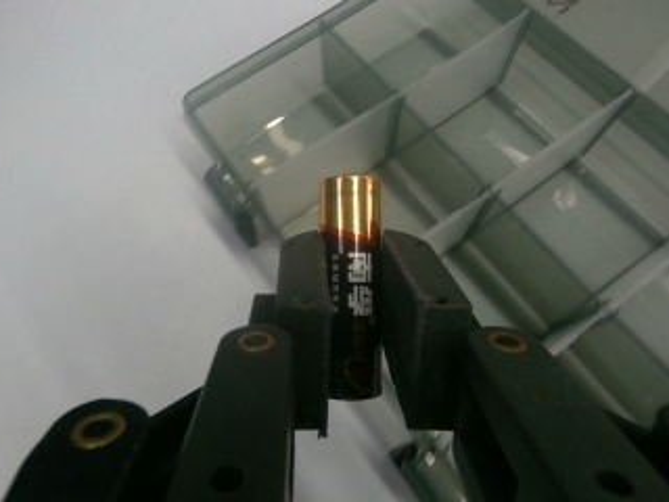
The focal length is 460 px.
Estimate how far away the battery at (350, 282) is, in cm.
9.3
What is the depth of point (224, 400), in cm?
5.8
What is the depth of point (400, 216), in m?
0.189
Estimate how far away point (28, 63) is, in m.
0.239
